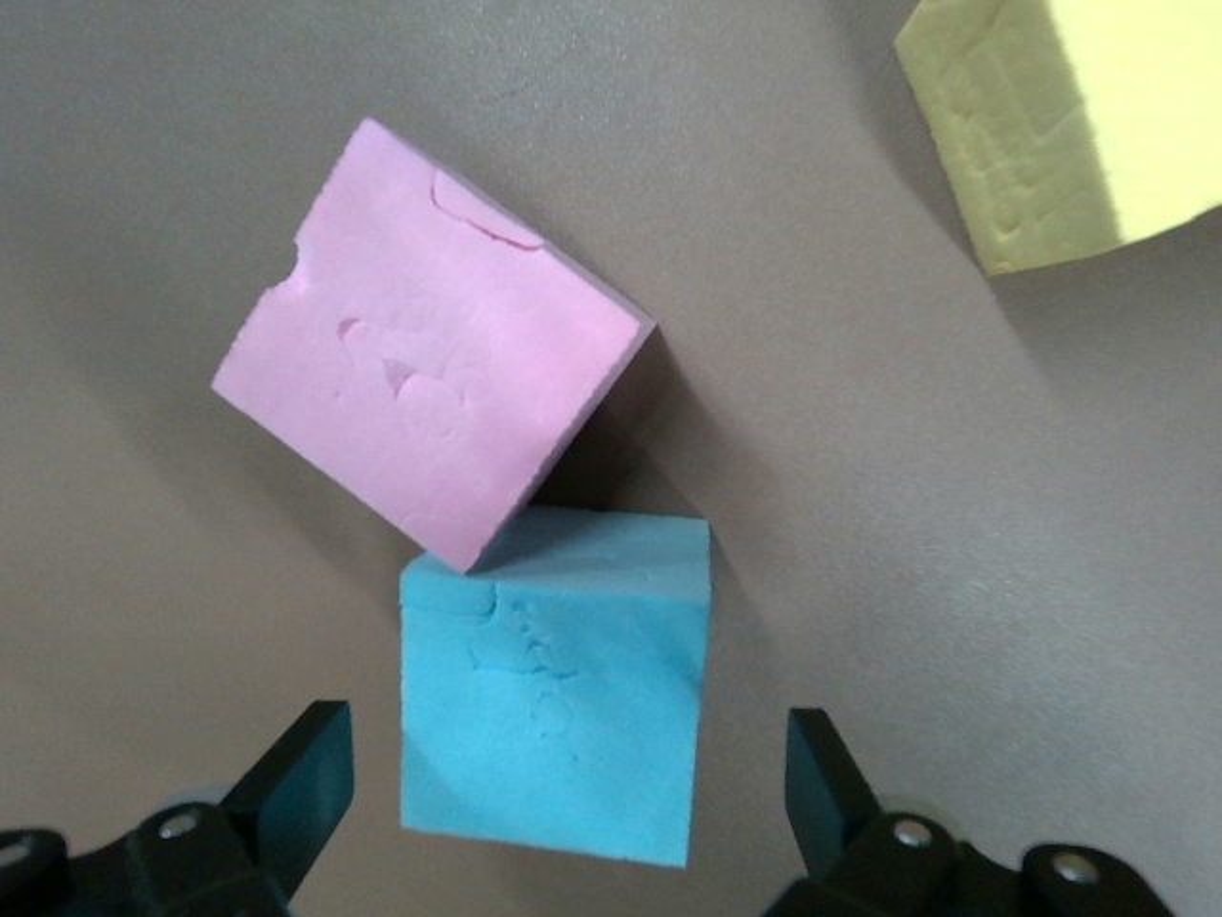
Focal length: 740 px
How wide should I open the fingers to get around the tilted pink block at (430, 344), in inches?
2.4 in.

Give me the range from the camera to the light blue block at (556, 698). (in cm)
14.8 cm.

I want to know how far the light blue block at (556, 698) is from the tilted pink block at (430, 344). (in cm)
7.3 cm.

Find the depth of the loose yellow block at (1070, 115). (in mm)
118 mm.

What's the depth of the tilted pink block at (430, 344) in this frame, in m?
0.137 m.

